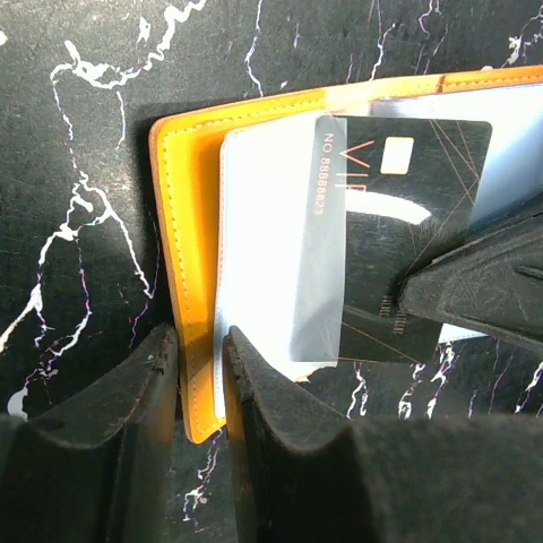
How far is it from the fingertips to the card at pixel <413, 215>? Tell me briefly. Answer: The card at pixel <413, 215> sits 7.8 centimetres from the gripper's fingertips.
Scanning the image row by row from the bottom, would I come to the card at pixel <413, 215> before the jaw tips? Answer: No.
